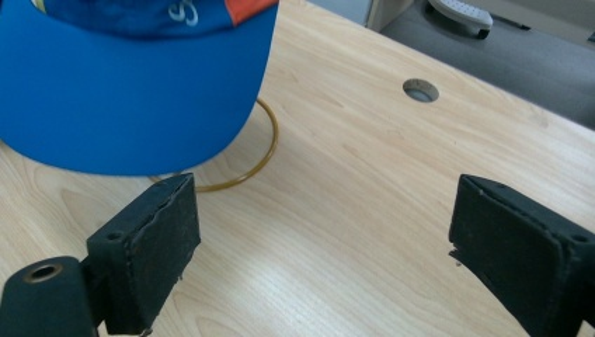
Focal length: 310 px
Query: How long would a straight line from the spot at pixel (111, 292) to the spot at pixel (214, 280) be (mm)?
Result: Best guess: 200 mm.
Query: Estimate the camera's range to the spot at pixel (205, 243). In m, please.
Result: Roughly 0.267 m from the viewpoint.
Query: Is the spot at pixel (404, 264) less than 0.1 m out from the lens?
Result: No
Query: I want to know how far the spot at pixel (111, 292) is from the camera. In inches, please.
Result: 2.5 in from the camera.
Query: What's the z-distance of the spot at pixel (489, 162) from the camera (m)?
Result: Around 0.349 m.
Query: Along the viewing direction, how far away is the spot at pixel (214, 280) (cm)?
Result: The spot at pixel (214, 280) sits about 24.9 cm away.
